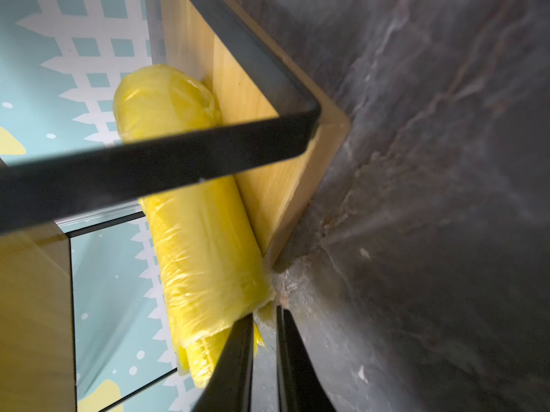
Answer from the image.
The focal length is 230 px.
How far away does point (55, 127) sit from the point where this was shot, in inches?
17.1 inches
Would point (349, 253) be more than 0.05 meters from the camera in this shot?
yes
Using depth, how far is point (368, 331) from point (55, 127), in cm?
61.9 centimeters
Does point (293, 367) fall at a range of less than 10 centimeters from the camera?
yes
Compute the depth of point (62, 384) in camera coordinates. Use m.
0.206 meters
